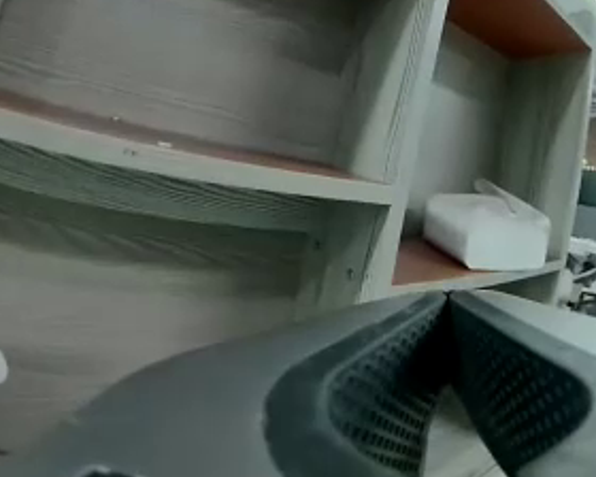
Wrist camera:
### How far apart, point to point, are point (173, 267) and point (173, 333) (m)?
It's about 0.063 m.

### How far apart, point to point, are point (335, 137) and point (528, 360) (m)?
It's about 0.252 m.

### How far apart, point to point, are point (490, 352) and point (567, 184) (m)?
It's about 0.325 m.

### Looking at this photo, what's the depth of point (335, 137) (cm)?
Roughly 28.2 cm from the viewpoint.

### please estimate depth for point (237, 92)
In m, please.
Roughly 0.266 m.

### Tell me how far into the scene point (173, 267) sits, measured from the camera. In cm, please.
Depth: 30.0 cm.

